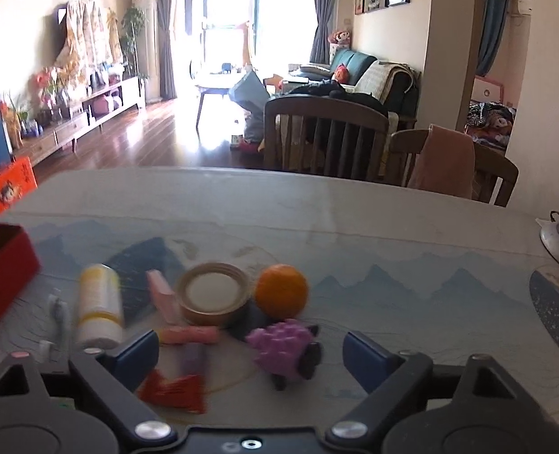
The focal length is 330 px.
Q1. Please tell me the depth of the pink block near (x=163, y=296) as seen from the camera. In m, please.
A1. 0.298 meters

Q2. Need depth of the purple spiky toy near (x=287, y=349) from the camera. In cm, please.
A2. 25.2 centimeters

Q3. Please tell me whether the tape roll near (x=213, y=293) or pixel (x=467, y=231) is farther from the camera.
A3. pixel (x=467, y=231)

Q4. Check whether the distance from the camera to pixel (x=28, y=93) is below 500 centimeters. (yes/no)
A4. yes

